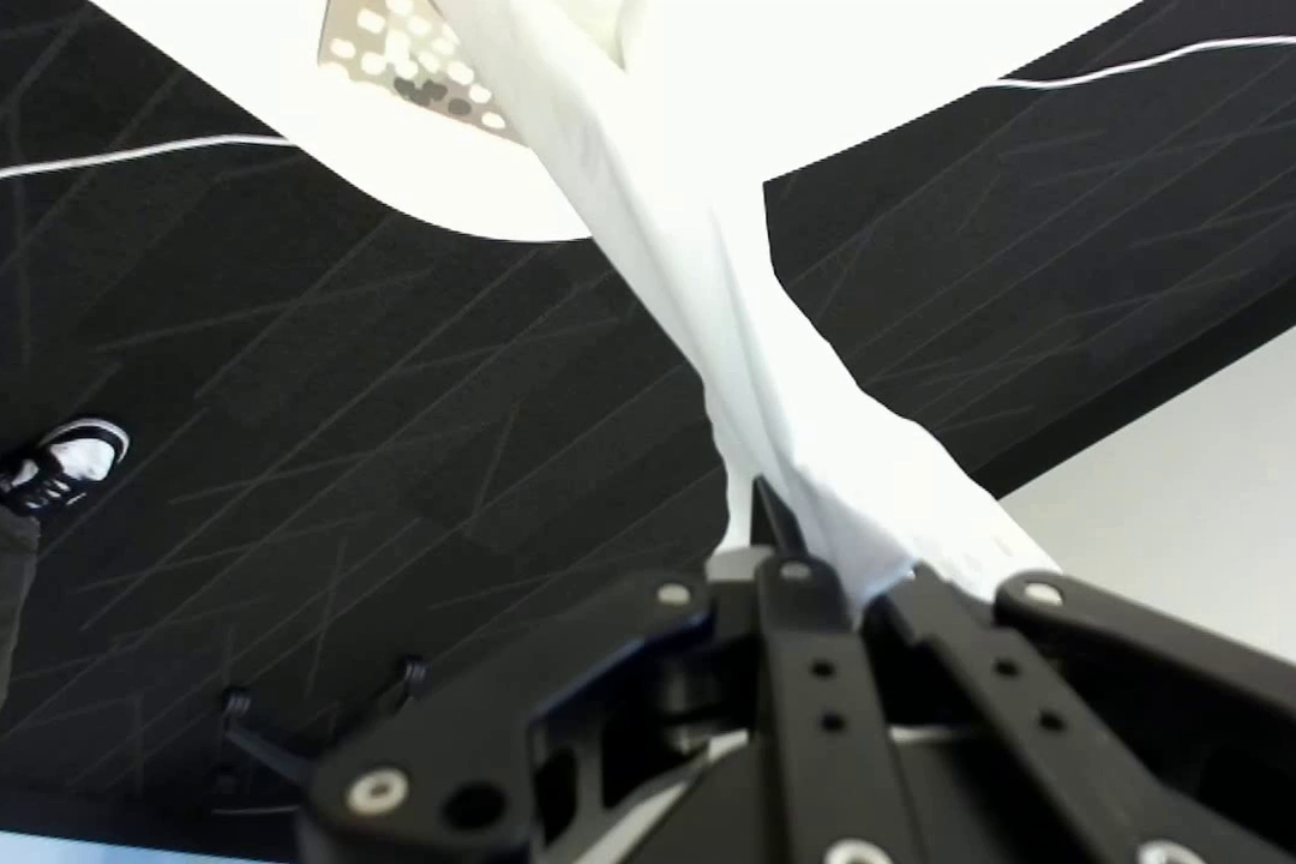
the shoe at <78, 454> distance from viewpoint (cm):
140.5
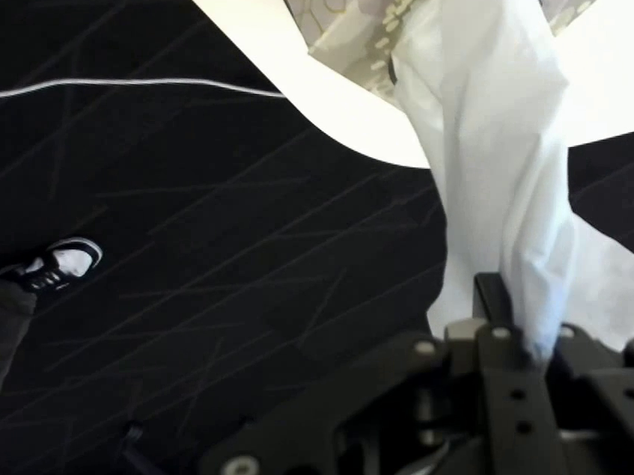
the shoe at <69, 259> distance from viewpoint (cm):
139.2
